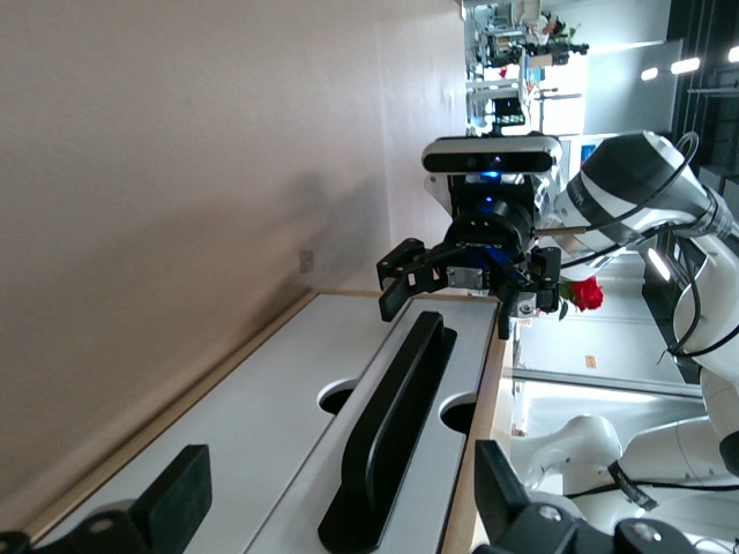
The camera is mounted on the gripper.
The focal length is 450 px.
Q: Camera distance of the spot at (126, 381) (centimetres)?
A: about 26.6 cm
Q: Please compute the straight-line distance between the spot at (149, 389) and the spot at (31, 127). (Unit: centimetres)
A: about 16.1 cm
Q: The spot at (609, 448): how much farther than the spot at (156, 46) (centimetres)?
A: about 57.8 cm
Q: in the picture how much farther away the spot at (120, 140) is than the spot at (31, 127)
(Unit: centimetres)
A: about 4.4 cm
